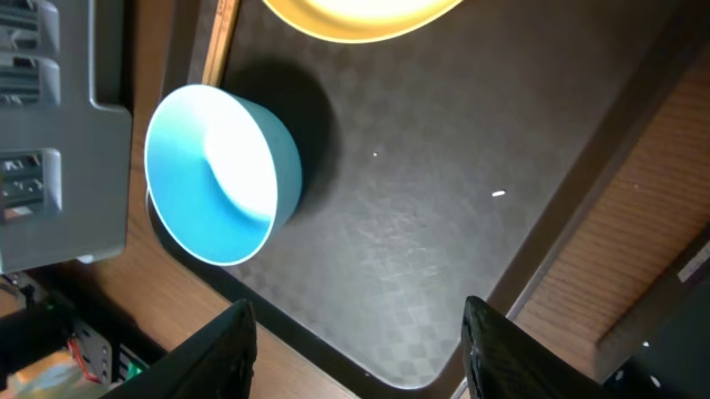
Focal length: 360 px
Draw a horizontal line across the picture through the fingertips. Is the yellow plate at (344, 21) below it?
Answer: No.
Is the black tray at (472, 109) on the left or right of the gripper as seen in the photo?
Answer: Right.
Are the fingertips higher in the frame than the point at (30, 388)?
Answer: Yes.
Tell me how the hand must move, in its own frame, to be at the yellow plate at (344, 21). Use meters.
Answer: Left by 0.005 meters / up by 0.078 meters / forward by 0.167 meters.
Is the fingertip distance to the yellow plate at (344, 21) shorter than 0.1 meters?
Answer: No.
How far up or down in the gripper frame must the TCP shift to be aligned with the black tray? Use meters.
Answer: Up by 0.033 meters.
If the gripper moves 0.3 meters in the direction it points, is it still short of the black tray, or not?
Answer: No.
